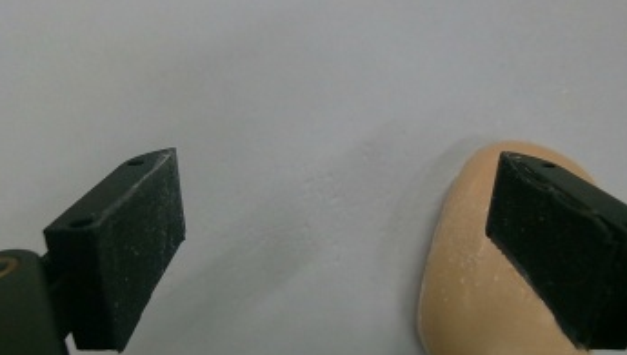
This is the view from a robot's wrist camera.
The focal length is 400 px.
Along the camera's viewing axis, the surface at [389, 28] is 7.5in out.
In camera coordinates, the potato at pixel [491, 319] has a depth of 4.9in.
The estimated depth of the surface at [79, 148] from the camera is 6.1in.
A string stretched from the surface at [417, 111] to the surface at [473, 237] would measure 2.6in.
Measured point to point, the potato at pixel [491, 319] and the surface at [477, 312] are 0.2in apart.
